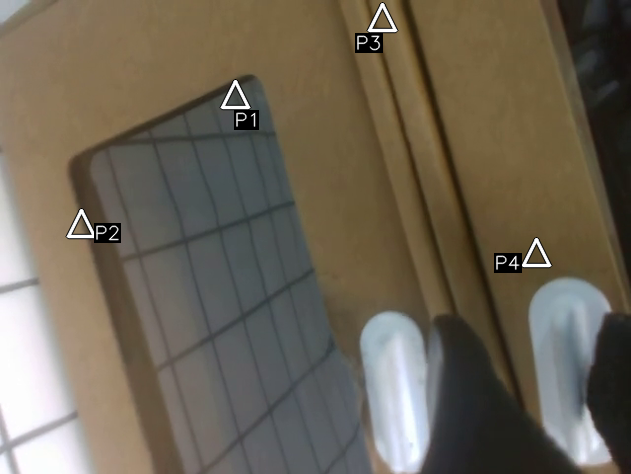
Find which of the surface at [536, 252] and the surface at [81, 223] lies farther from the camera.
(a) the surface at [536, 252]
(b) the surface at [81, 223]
(b) the surface at [81, 223]

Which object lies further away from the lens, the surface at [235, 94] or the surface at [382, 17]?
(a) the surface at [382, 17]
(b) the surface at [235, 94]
(b) the surface at [235, 94]

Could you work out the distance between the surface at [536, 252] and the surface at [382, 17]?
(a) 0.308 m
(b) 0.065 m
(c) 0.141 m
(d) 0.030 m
(b) 0.065 m

